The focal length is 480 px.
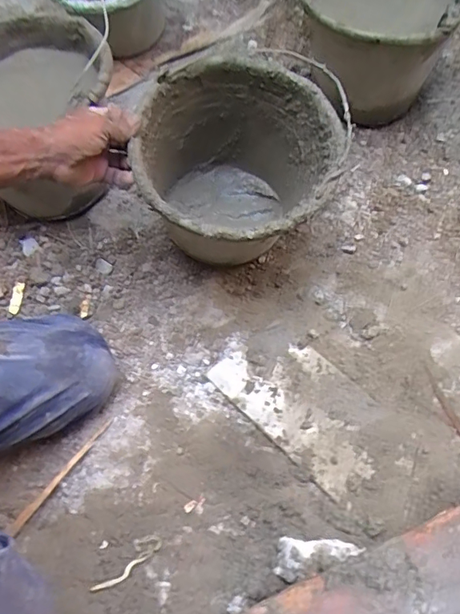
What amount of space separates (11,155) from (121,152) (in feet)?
0.545

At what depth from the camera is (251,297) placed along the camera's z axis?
766 mm

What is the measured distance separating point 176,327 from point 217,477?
236 millimetres

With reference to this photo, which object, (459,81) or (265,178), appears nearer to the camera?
(265,178)

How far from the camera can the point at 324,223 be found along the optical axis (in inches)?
32.81

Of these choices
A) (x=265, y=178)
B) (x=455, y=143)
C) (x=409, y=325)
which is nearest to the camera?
(x=409, y=325)

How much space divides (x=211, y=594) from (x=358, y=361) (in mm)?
364

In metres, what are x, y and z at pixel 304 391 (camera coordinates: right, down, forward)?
(0.106, 0.120, 0.680)

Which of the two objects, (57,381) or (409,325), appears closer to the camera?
(57,381)

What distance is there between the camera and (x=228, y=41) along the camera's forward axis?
1.025 m

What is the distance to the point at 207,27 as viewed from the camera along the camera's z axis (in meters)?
1.050

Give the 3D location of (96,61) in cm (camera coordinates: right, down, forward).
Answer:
(-20.0, -36.7, 71.5)

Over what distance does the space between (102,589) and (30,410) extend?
8.85 inches

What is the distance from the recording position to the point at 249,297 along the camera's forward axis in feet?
2.513

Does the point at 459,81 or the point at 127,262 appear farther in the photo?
the point at 459,81

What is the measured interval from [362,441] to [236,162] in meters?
0.499

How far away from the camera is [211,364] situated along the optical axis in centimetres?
70.9

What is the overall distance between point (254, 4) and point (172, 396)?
94.1 cm

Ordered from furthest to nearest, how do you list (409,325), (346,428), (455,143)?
1. (455,143)
2. (409,325)
3. (346,428)

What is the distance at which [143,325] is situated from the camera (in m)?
0.751

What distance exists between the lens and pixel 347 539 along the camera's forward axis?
575 millimetres

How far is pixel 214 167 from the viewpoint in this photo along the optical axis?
825 millimetres

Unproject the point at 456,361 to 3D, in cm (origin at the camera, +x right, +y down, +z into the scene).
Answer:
(33.7, 8.2, 71.1)
